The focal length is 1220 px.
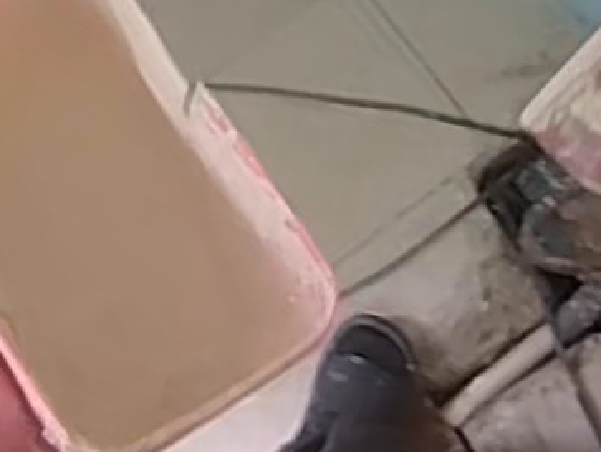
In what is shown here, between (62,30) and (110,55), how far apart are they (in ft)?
0.067

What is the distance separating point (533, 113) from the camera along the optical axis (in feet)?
1.424

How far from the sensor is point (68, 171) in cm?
48.8

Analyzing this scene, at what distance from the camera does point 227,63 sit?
1.542 meters

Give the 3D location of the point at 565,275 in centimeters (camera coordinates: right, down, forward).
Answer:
(32.2, 6.0, 147.2)

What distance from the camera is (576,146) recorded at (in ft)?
1.425

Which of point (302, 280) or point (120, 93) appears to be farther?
point (120, 93)

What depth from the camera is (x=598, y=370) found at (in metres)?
1.501

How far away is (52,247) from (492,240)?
1.094m

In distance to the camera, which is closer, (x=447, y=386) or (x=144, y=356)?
(x=144, y=356)

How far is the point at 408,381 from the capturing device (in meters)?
1.483

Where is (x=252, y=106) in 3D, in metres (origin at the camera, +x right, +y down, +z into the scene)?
(-0.061, -0.151, 1.538)

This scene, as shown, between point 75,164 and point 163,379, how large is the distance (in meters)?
0.093

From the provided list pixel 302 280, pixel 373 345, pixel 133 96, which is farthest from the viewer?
pixel 373 345

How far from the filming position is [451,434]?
4.932 ft

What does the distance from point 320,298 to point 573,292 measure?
1.122 meters

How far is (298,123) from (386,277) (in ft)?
0.734

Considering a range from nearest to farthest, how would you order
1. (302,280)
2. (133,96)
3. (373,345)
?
(302,280), (133,96), (373,345)

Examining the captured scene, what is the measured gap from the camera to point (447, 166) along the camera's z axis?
1.537m

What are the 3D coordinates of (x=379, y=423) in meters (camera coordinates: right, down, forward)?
(0.096, 0.236, 1.477)

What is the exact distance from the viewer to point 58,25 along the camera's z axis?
1.551 feet

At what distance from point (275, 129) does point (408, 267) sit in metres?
0.240

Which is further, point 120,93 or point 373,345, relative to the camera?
point 373,345
